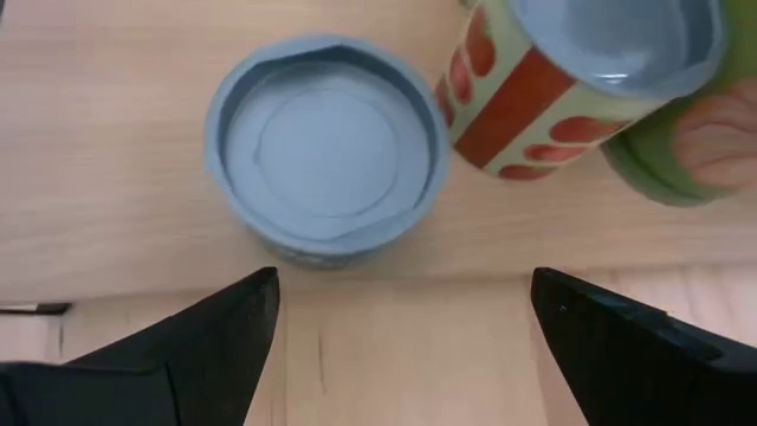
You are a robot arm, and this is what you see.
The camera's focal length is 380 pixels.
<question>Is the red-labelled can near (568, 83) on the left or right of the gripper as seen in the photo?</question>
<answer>right</answer>
